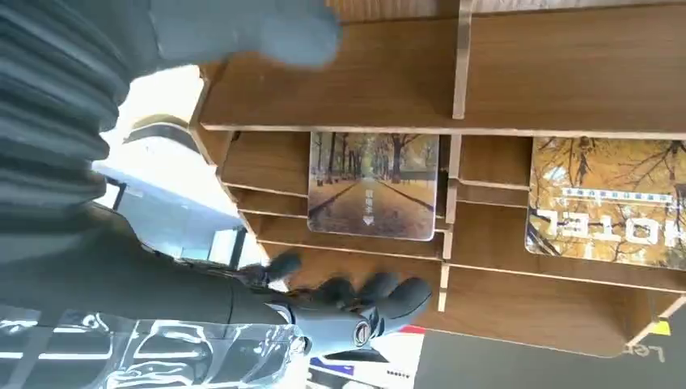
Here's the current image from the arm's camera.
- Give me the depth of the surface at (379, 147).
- 15.6 cm
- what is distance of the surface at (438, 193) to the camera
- 15.9 cm
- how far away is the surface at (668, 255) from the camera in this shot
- 11.8 cm
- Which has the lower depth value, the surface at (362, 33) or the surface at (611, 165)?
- the surface at (611, 165)
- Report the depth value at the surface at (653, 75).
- 11.3 cm
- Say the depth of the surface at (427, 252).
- 18.4 cm
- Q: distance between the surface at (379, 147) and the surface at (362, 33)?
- 5.0 cm
